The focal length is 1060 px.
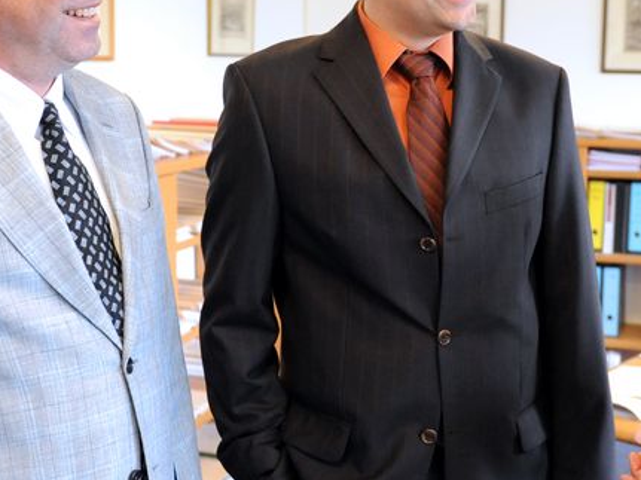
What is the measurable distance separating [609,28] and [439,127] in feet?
13.4

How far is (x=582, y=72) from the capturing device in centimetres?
550

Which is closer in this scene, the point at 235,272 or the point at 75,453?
the point at 75,453

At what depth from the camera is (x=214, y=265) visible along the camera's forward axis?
168 cm

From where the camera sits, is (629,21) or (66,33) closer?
(66,33)

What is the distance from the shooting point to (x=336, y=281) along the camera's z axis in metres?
1.61

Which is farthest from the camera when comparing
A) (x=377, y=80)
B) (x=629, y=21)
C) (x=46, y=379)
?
(x=629, y=21)

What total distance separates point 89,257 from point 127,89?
2.65m

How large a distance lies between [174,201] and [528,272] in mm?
1882

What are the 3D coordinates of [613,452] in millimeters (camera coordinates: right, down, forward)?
(456, 331, 1623)

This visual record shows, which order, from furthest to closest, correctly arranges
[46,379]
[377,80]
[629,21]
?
[629,21] > [377,80] > [46,379]

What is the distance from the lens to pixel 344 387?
62.9 inches

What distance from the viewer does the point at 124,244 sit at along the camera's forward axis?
148 centimetres

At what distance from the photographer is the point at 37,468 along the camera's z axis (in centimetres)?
135

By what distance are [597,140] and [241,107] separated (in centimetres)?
378

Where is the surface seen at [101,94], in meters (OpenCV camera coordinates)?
(-0.33, -0.22, 1.64)

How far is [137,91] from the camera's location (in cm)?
407

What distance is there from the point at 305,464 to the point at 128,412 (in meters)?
0.31

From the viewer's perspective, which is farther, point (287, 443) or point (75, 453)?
point (287, 443)

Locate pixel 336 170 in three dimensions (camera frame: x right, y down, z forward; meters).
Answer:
(0.03, -0.10, 1.58)

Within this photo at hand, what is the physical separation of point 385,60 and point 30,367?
701mm

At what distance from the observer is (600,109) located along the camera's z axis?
552cm

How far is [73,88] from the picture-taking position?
1.58 metres
